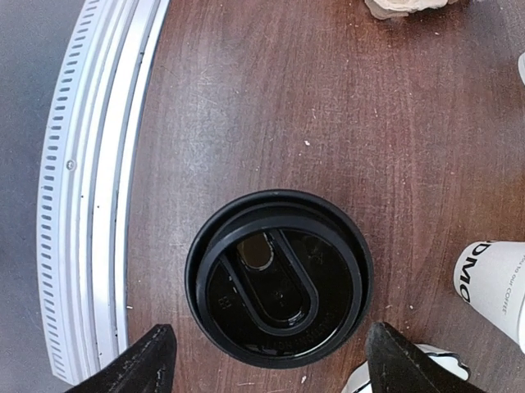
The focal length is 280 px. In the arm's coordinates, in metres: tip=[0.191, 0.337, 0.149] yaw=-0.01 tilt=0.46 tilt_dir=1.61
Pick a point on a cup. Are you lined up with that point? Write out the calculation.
Cup: pixel (489, 272)
Going straight down, the gripper lands at: (271, 330)
Error right in the image ≈ 0.172 m
Error up in the image ≈ -0.007 m (measured in the arm's xy plane; from this camera angle, the point appears above the landing spot)
Image right, in the arm's axes = (cos(yaw), sin(yaw)) = (cos(-0.01), sin(-0.01)) = (1.000, -0.010)
Image up, in the arm's axes = (-sin(yaw), cos(yaw)) = (0.010, 1.000)
Move = error right × image right + error up × image up = 0.172 × (1.000, -0.010) + (-0.007) × (0.010, 1.000) = (0.172, -0.009) m
New position = tip + move = (0.191, 0.337) + (0.172, -0.009) = (0.363, 0.328) m
Distance to move = √(0.172² + (-0.009)²) = 0.172 m
Lined up (within 0.02 m)? 0.172 ≥ 0.02, so no
